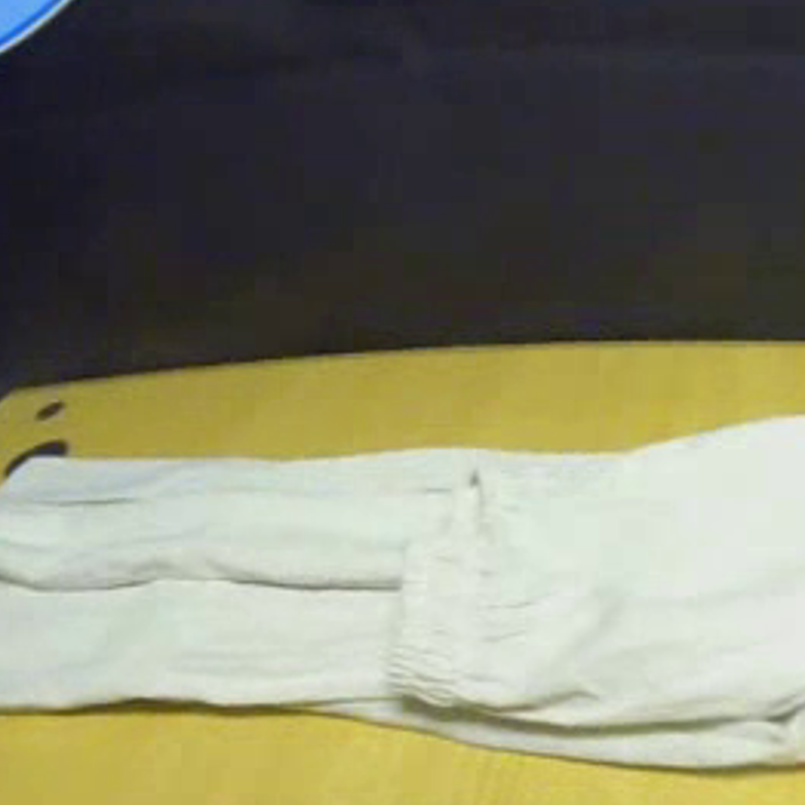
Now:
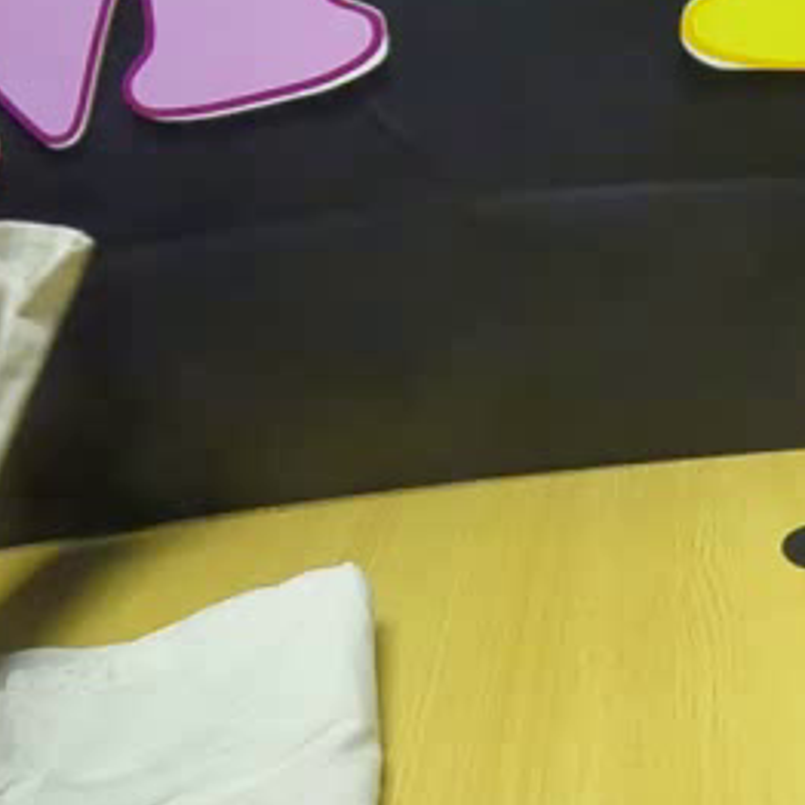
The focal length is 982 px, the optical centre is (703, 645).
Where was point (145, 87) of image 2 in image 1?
out of view
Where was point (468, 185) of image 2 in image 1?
out of view
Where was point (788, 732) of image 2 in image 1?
out of view
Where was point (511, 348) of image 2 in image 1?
out of view
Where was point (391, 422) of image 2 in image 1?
out of view
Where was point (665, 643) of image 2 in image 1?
out of view
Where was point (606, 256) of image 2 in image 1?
out of view
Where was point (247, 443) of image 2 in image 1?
[705, 275]
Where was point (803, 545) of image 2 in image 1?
out of view
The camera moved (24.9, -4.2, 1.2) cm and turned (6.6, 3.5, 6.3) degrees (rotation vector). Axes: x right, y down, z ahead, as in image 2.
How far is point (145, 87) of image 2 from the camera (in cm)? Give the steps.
Same point in image 1: out of view, so can't triangulate
Estimated depth ~ 39.3 cm
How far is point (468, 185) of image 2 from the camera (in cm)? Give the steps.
Same point in image 1: out of view, so can't triangulate
Estimated depth ~ 48.7 cm
